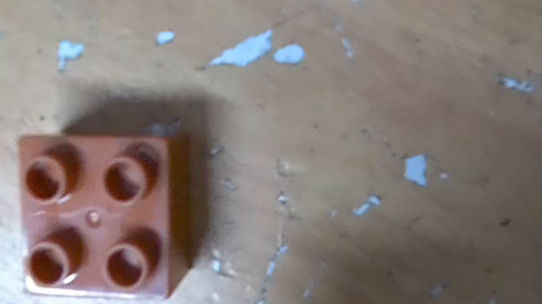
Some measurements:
- the small orange lego brick near (97, 184) width, estimated: 33mm
- the small orange lego brick near (97, 184) distance from lens: 115mm
